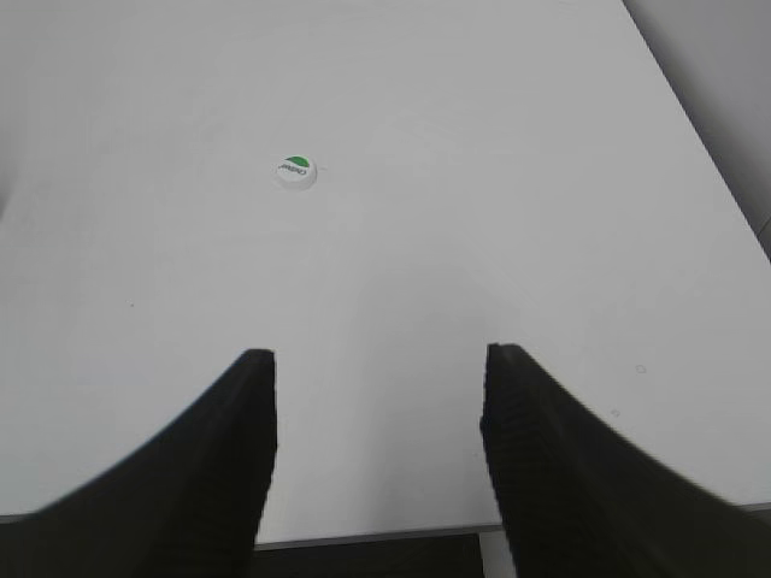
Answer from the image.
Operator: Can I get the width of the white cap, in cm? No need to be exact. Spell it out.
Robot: Three centimetres.
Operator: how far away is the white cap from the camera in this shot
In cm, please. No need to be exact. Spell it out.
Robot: Forty-eight centimetres.
